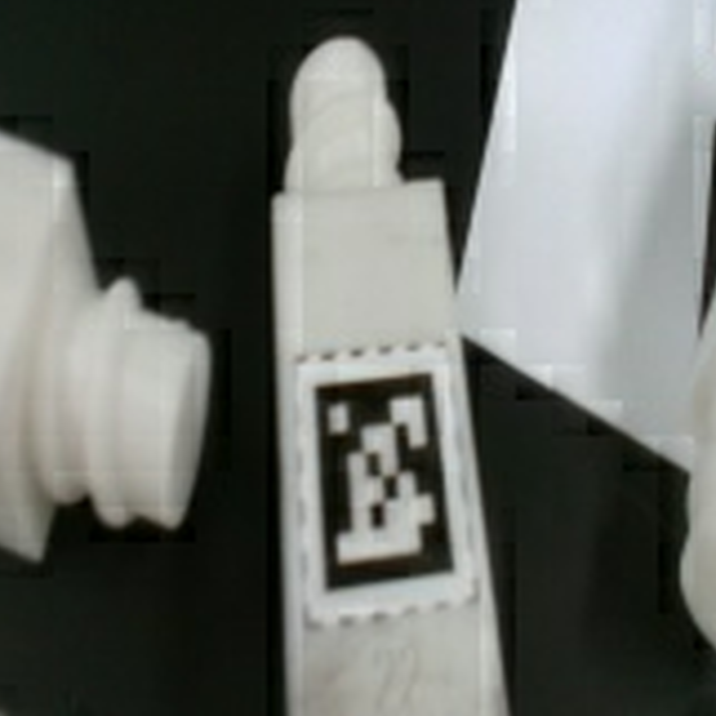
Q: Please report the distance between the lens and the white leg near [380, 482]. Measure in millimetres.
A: 108 millimetres
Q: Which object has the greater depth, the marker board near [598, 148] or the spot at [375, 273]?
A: The marker board near [598, 148]
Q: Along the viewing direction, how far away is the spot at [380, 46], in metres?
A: 0.178 metres
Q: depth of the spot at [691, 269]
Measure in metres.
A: 0.165 metres
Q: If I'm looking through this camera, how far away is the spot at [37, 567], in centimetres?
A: 13.1 centimetres
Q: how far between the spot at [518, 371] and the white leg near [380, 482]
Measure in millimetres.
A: 55 millimetres
